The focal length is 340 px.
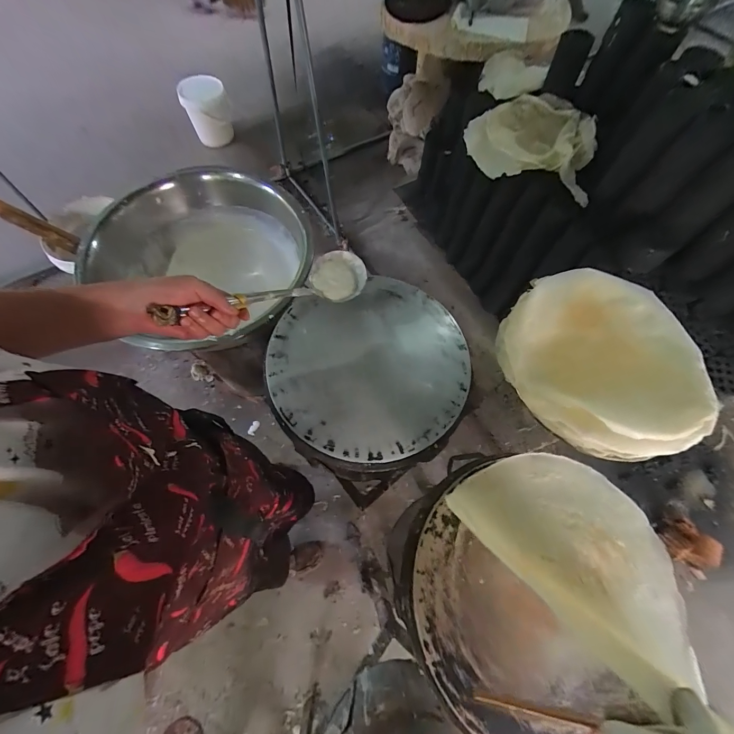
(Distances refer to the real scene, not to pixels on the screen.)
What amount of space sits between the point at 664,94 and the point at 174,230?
1.372 meters

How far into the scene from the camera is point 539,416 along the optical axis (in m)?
0.620

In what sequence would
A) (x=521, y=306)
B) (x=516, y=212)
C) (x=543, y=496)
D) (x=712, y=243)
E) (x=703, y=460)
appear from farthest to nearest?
(x=703, y=460) > (x=516, y=212) > (x=712, y=243) > (x=521, y=306) > (x=543, y=496)

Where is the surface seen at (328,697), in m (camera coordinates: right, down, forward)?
(-0.123, 1.062, 1.083)

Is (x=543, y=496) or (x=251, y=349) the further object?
(x=251, y=349)

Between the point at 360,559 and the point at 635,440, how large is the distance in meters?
1.004

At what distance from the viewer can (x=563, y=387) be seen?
2.065 ft

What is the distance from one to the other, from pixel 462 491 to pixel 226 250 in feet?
3.185

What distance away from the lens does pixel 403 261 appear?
179.9 cm

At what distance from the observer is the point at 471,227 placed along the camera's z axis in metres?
1.374

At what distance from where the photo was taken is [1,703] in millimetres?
155

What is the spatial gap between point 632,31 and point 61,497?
1705 mm

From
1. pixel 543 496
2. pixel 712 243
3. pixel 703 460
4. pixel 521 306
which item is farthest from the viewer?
pixel 703 460

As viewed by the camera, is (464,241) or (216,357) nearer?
(216,357)

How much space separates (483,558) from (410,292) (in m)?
0.508

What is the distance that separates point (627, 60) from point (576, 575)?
1.508 meters

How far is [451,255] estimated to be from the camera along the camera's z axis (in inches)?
61.37

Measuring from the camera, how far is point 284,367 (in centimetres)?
65.3

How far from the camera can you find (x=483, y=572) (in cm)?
50.0

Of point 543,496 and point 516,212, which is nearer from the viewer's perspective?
point 543,496

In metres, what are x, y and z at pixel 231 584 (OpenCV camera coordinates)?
(-0.191, 0.306, 0.473)

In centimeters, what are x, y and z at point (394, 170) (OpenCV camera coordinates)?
(16.9, -122.0, 208.7)

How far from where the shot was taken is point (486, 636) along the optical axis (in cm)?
47.1
